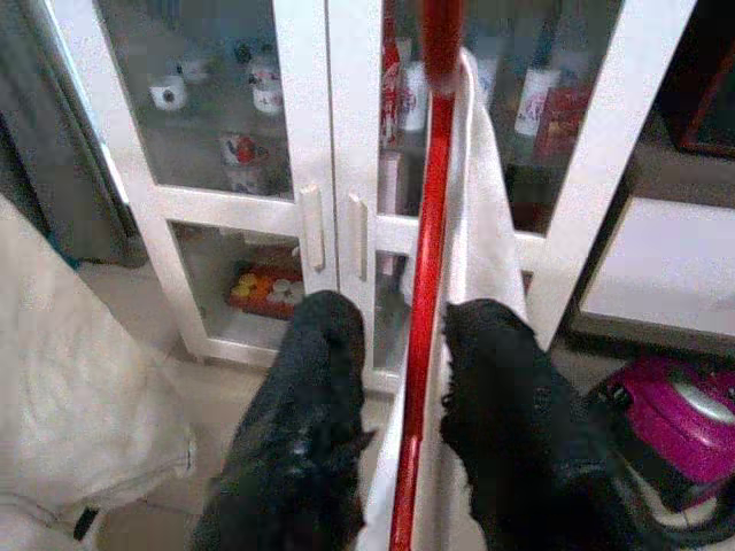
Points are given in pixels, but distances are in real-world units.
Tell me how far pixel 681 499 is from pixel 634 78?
28.26 inches

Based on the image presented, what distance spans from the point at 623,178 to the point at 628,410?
0.489 metres

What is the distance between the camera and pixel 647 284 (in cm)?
64.5

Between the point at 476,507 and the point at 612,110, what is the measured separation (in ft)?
1.755

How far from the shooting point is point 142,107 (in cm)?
69.1

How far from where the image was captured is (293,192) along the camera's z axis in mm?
709

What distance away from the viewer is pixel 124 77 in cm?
65.2

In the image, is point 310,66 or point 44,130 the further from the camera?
point 44,130

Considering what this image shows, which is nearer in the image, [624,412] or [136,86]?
[136,86]

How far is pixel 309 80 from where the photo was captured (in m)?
0.562

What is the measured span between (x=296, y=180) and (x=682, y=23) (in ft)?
1.523

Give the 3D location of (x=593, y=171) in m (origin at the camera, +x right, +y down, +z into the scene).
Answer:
(0.268, -0.117, 0.549)

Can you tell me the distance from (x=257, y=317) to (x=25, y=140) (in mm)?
633

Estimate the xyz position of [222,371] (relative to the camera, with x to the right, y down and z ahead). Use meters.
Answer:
(-0.320, 0.225, 1.034)

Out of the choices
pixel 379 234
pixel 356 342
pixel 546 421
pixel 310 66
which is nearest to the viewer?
pixel 546 421

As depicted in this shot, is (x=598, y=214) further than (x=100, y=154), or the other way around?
(x=100, y=154)

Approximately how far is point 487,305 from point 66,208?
129.2 centimetres

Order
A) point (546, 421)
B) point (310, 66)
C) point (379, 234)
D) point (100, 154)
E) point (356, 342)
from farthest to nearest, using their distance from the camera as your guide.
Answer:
point (100, 154) → point (379, 234) → point (310, 66) → point (356, 342) → point (546, 421)

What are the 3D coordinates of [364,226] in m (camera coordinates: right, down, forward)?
(-0.003, -0.062, 0.671)

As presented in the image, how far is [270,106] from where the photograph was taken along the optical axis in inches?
26.50

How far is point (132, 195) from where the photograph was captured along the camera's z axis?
2.422 feet

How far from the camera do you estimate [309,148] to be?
2.034 ft

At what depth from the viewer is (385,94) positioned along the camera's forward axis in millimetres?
580
